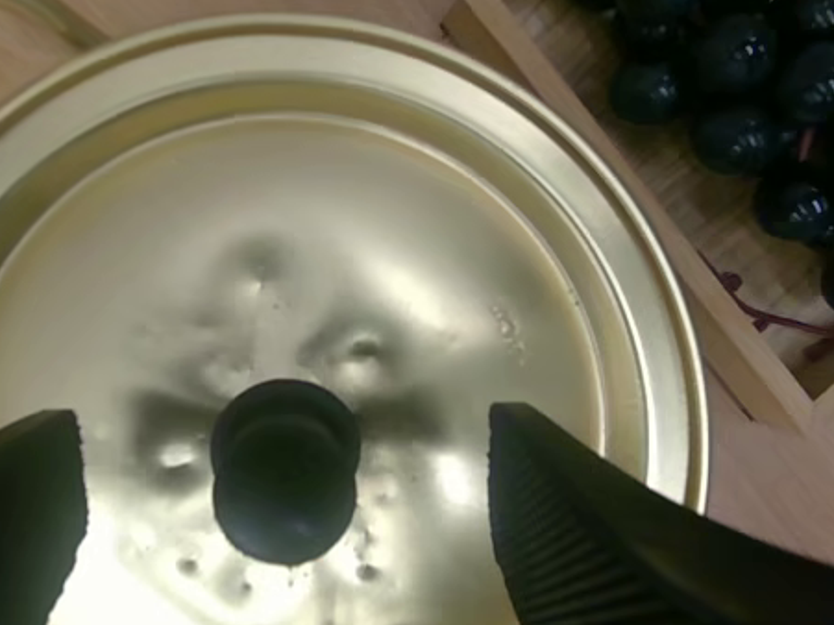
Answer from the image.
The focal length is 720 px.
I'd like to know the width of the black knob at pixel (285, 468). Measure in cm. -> My estimate is 2.3cm.
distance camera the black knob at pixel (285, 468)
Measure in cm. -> Approximately 11.3cm.
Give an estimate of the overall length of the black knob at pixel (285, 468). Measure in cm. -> I'd say 3.3cm.
